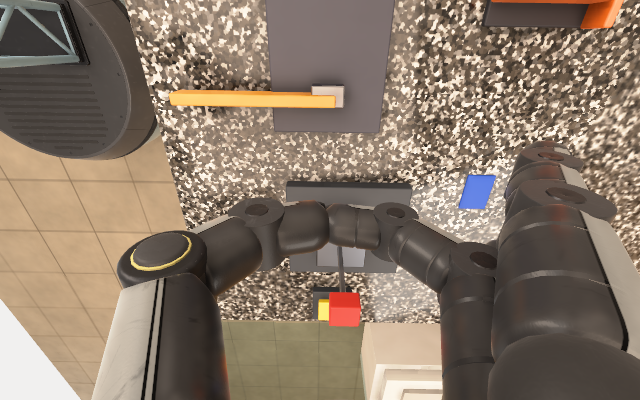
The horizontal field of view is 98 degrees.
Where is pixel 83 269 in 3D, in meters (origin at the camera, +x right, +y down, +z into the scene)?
(-1.368, 0.402, 1.606)

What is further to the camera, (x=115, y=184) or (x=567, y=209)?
(x=115, y=184)

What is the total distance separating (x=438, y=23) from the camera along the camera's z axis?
10.85 inches

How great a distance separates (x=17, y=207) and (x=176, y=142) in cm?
172.3

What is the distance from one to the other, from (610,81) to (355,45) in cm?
28.1

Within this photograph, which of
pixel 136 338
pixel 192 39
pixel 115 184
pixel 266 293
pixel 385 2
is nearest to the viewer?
pixel 136 338

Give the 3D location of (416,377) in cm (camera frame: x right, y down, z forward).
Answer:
(41.6, 76.5, 119.5)

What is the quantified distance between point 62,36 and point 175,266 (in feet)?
3.37

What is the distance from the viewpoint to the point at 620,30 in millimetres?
277

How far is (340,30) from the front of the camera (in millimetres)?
266

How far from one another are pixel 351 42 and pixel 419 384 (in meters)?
1.38

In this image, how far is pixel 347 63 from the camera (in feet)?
0.92

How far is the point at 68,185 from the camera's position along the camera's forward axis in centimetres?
133.6

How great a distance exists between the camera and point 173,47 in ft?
0.95

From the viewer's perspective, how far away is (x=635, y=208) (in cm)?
37.7

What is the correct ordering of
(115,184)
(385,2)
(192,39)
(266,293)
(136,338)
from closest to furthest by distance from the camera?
1. (136,338)
2. (385,2)
3. (192,39)
4. (266,293)
5. (115,184)

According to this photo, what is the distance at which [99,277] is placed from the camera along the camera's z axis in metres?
1.64

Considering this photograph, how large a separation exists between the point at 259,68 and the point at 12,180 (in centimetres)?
174.2

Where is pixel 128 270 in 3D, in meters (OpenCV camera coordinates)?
(-0.063, 0.023, 0.091)

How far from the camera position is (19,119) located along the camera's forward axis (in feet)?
2.89

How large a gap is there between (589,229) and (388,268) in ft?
1.18

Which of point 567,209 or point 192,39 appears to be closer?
point 567,209

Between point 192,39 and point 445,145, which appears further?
point 445,145
